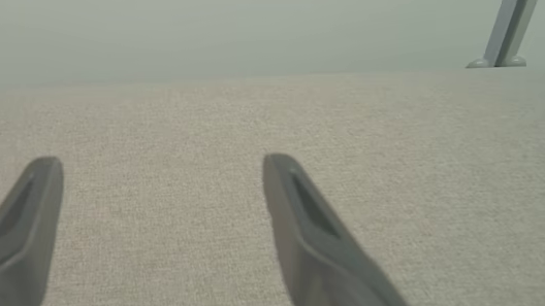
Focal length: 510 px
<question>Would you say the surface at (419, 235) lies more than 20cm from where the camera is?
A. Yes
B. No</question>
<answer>A.</answer>
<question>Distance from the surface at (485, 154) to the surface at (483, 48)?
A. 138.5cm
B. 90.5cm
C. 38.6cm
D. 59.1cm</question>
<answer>D.</answer>
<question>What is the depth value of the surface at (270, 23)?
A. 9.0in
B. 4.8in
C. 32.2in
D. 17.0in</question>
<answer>C.</answer>
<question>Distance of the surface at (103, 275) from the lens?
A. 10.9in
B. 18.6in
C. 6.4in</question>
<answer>A.</answer>
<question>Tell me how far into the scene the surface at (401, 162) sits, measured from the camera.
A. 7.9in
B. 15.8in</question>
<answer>B.</answer>
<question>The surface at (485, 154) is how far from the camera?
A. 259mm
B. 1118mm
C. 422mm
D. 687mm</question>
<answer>C.</answer>
